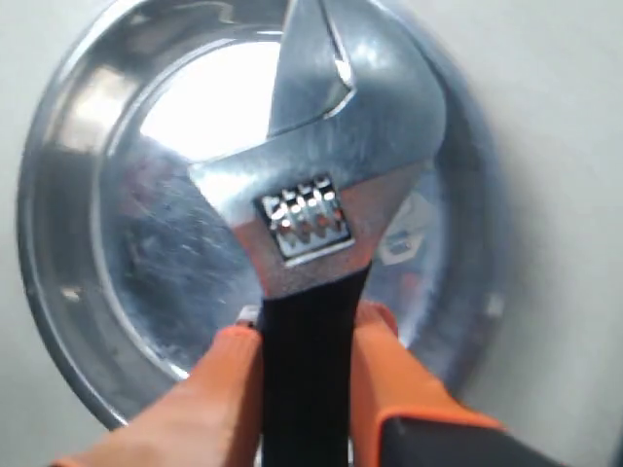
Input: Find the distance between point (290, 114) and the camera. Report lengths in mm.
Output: 97 millimeters
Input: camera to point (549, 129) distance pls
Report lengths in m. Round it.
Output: 0.23 meters
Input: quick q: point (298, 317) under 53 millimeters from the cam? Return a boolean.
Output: false
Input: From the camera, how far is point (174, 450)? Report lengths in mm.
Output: 60 millimeters
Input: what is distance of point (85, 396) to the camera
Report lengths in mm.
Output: 243 millimeters
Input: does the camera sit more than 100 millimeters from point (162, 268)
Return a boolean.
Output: true
